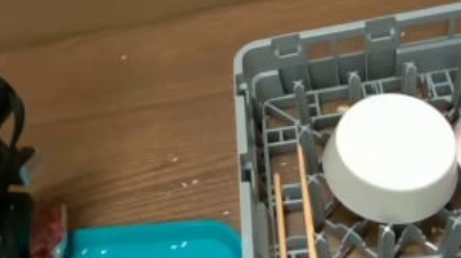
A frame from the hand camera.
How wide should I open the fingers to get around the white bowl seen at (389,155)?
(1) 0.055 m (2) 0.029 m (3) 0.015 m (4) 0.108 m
4
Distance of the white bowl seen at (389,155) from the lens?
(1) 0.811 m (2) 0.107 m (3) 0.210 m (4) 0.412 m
4
